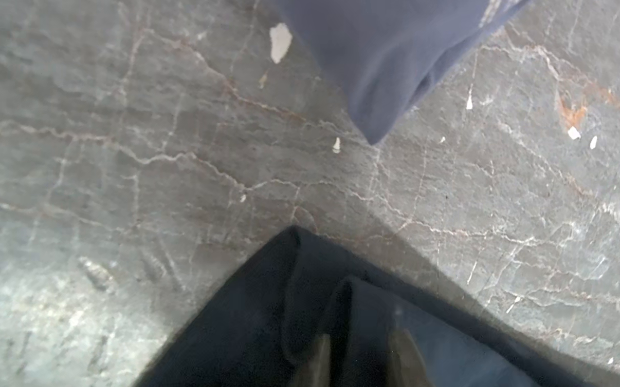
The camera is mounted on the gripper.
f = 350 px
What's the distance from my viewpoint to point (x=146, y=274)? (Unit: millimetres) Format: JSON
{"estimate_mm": 107}
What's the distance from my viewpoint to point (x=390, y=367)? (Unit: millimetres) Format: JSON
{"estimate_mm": 86}
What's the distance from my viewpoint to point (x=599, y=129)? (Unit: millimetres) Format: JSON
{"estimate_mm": 140}
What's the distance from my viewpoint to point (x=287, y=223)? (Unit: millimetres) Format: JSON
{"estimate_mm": 114}
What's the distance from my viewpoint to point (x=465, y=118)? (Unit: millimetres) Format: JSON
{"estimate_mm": 122}
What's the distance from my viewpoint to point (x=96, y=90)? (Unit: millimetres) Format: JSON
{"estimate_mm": 95}
